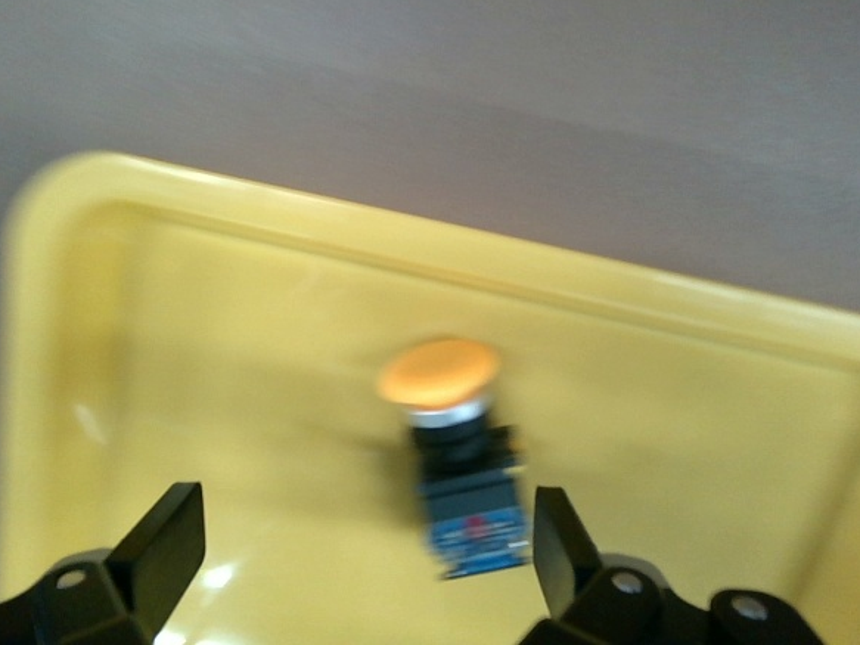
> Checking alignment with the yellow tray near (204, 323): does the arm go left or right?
My answer: left.
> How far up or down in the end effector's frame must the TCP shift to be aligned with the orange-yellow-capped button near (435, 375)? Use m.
It's 0.027 m up.
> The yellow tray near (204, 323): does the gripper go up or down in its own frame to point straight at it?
Move the gripper up.
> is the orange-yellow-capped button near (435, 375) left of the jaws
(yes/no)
no
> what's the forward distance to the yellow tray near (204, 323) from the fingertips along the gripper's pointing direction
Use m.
0.052 m from the fingertips.
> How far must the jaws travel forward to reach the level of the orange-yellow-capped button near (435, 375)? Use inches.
About 1.5 in, forward only.
